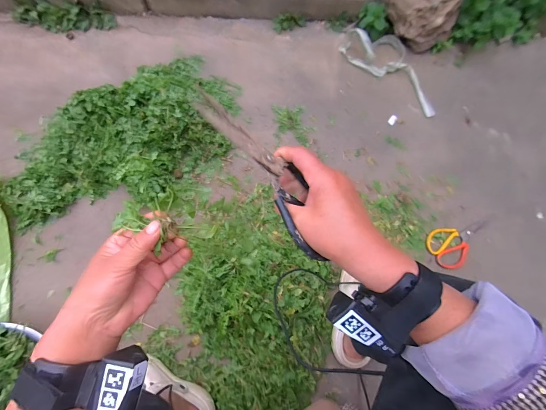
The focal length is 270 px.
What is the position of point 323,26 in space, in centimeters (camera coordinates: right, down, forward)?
(17.4, -61.6, 92.3)

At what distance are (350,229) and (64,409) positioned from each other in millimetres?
279

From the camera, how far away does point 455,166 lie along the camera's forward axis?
2.529 feet

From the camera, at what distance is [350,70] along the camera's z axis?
0.878 meters

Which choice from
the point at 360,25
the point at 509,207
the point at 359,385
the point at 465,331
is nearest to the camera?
the point at 465,331

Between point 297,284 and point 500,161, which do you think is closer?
point 297,284

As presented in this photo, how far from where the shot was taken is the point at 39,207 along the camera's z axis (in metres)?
0.719

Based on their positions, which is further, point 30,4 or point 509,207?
point 30,4

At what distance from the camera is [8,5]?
3.123 feet

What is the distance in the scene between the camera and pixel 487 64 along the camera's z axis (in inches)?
34.15

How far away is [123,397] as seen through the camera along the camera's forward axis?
0.223 m

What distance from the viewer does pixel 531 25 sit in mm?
875

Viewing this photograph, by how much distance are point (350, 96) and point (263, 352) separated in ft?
2.574

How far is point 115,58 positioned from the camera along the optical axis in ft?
3.168

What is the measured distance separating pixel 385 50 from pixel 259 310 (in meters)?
0.899

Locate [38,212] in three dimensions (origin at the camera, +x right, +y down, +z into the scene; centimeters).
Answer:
(-63.6, 2.0, 72.4)

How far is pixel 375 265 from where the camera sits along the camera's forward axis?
221mm

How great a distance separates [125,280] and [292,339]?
51.0cm

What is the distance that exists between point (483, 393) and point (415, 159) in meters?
0.694

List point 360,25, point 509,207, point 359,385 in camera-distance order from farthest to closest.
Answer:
1. point 360,25
2. point 509,207
3. point 359,385

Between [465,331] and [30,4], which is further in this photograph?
[30,4]

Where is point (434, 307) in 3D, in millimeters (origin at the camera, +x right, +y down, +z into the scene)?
(129, 82, 213)

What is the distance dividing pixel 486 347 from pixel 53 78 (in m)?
1.267
